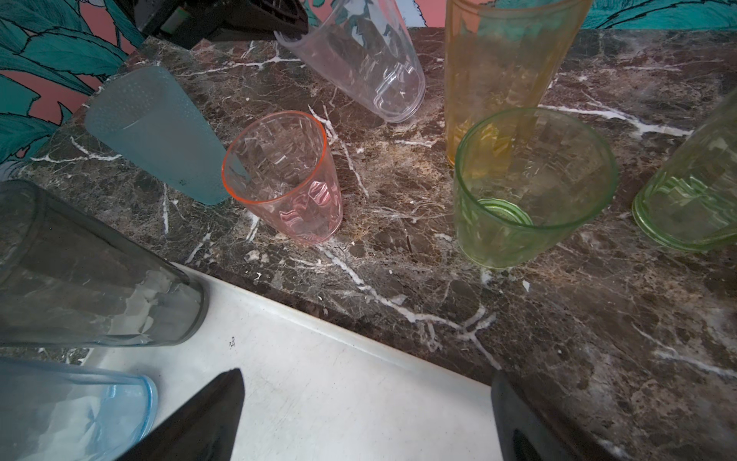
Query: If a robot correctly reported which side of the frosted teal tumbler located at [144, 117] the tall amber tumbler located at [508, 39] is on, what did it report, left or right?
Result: right
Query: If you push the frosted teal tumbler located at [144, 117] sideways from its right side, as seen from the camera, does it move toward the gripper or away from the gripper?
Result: away from the gripper
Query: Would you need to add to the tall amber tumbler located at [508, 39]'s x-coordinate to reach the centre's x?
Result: no
